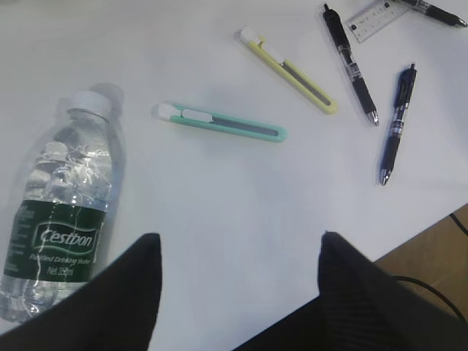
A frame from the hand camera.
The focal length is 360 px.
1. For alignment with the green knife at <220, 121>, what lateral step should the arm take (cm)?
1.8 cm left or so.
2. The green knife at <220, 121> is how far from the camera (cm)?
That's 34.9 cm.
